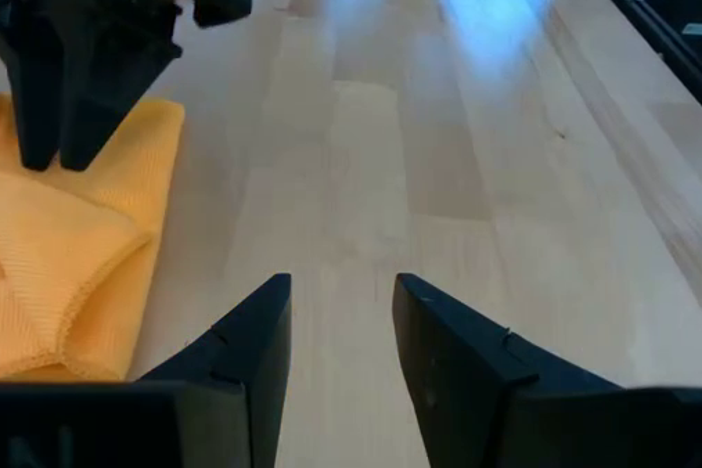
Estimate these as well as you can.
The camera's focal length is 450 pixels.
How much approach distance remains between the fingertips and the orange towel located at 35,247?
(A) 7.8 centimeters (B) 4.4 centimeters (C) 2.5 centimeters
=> A
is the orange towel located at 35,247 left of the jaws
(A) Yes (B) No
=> A
